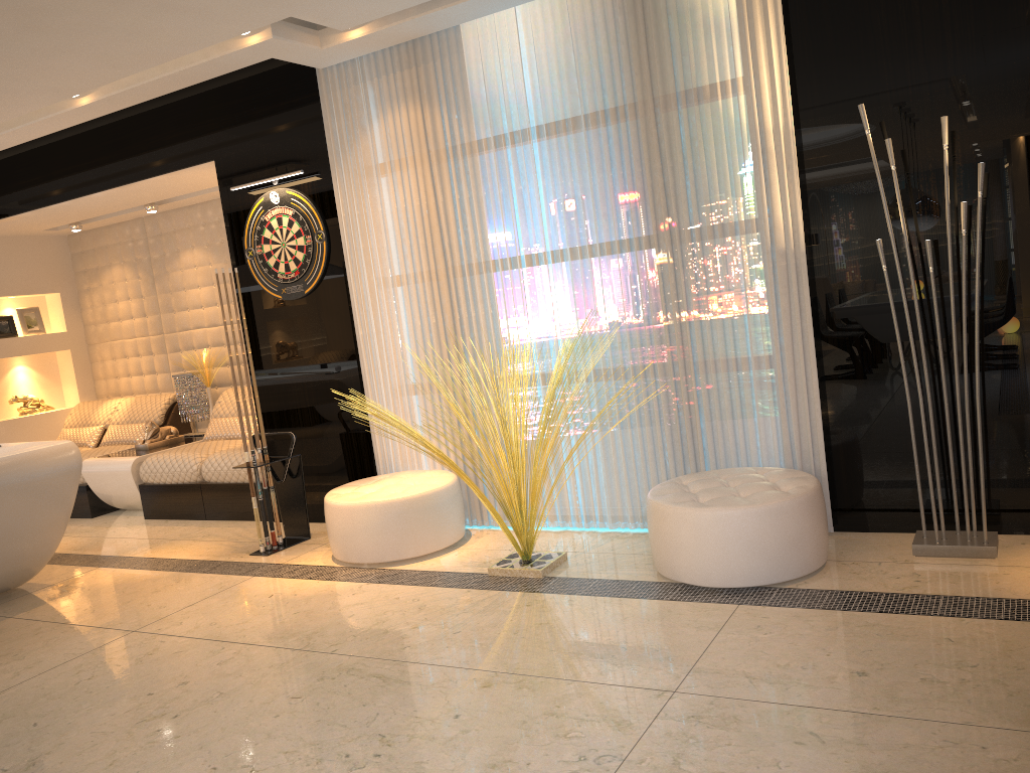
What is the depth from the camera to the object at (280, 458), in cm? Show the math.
Edge pixels: (273, 431), (284, 482)
Actual span across the line of sight ≈ 30.0 cm
Span in the image = sqrt((284 - 273)^2 + (482 - 431)^2) = 52 px
Focal length ≈ 890 px
Distance = focal length * actual span / span in the image = 890 * 30.0 / 52 = 513.5 cm
